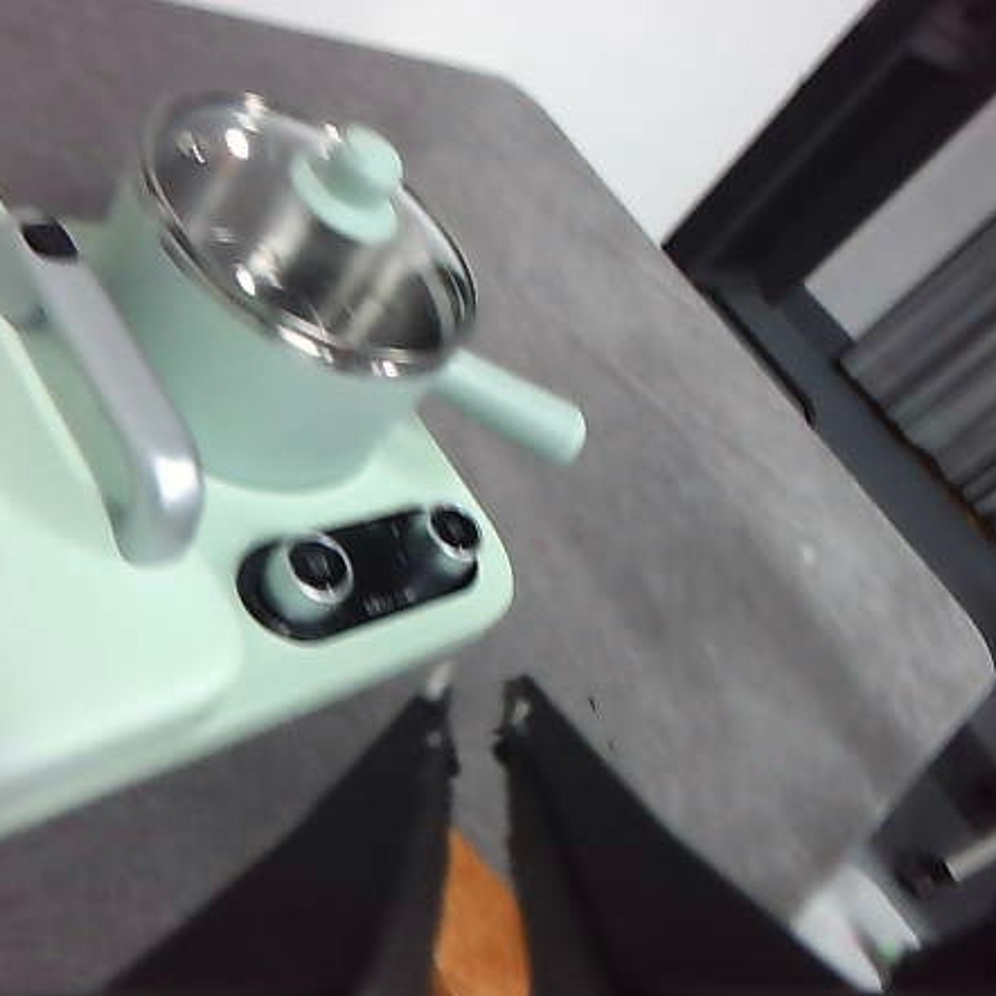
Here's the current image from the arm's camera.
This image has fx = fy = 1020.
> Does the knob seen at 309,568 stretch wider than 7 cm? Answer yes or no.
No
> What's the depth of the knob seen at 309,568 in this frame? (Unit: cm)
40.7 cm
